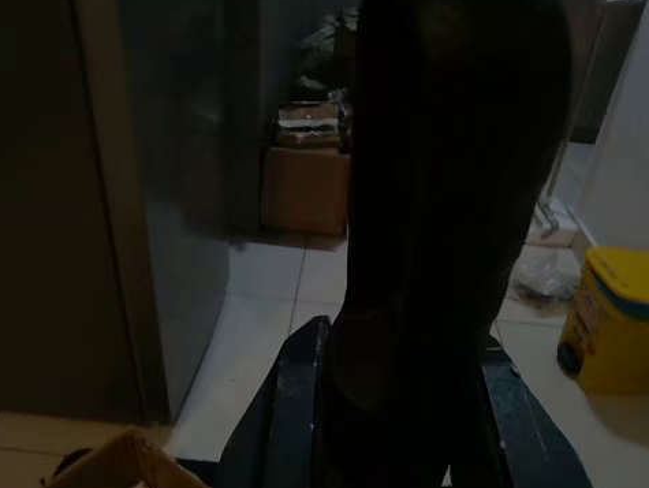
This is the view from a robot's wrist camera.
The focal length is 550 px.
(1) Depth to the surface at [552, 144], please.
Solution: ~0.069 m.
(2) How much distance separates the camera from the surface at [88, 89]?
Solution: ~0.604 m.
(3) If I'm looking through this camera, how far away is the surface at [111, 401]?
Solution: ~0.852 m.
(4) How far back from the lens is the surface at [2, 480]?
Solution: ~0.806 m.
(5) distance from camera to the surface at [559, 246]?
Solution: ~1.454 m.
(6) Looking at this photo, what's the depth of the surface at [302, 335]?
Solution: ~0.087 m.
(7) Tell me the distance from the camera to the surface at [626, 412].
Solution: ~0.993 m.
